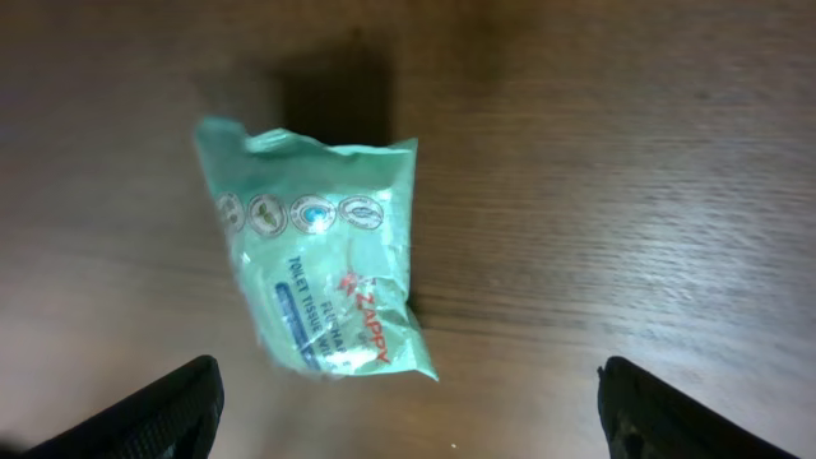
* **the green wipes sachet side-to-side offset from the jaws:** left 2.6 cm
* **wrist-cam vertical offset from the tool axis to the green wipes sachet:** up 3.1 cm
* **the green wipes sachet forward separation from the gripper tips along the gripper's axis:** 3.7 cm
